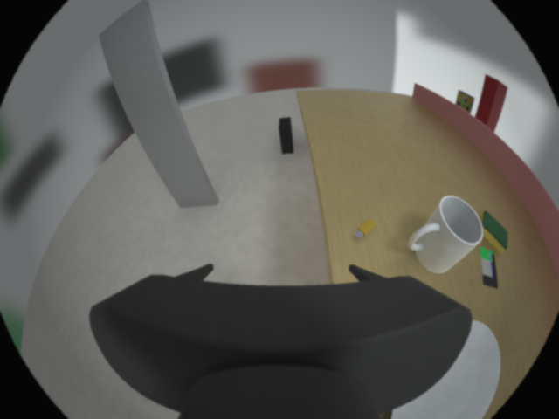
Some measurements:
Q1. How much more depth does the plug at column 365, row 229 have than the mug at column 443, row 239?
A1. roughly 9.9cm

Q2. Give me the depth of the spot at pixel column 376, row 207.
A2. roughly 31.2cm

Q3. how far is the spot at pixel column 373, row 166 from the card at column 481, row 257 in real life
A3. roughly 32.6cm

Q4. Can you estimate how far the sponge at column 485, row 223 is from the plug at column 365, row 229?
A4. roughly 30.1cm

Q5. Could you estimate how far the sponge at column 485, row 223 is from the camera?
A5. roughly 21.2cm

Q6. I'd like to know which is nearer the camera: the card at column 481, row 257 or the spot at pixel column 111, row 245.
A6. the card at column 481, row 257

